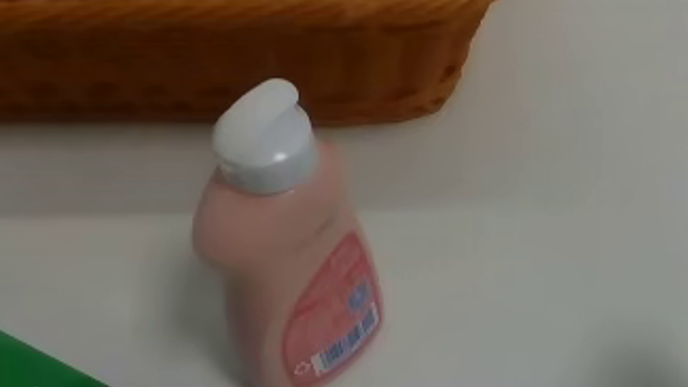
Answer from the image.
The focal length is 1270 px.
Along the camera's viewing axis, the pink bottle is 376 millimeters out.
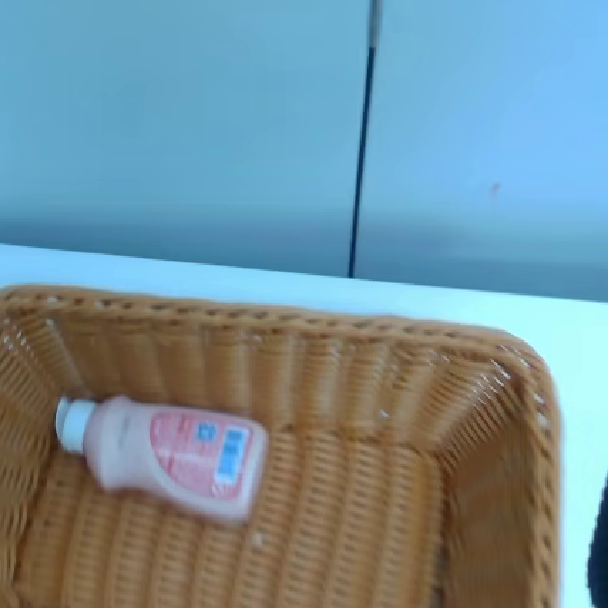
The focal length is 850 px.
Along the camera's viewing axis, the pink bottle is 438 millimeters out.
